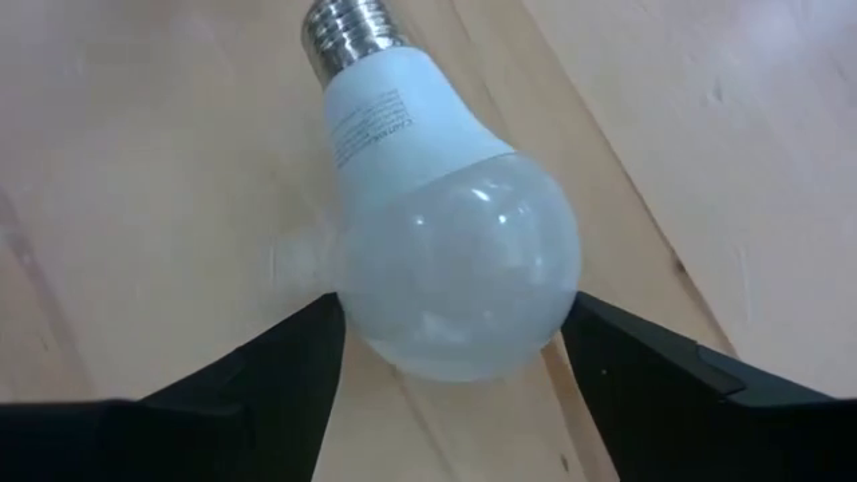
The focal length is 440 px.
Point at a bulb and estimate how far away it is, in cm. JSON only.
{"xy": [449, 261], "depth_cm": 9.3}
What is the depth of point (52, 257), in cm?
14.8
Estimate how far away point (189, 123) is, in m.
0.149
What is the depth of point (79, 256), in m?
0.147
